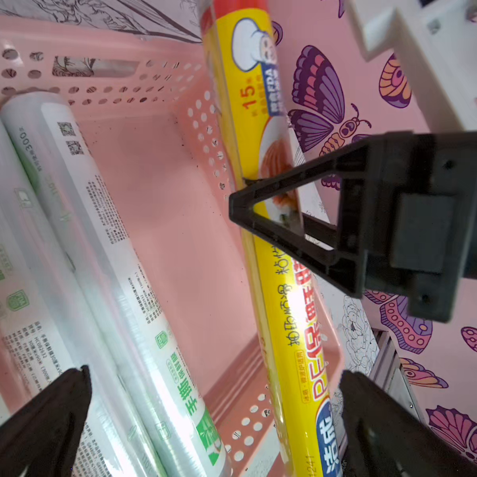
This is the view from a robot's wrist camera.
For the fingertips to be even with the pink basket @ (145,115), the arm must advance 25.4 centimetres.
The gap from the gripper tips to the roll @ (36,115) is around 19.5 centimetres.
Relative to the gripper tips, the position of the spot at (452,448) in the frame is lower.
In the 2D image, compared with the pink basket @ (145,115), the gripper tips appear lower.
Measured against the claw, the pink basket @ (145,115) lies left.
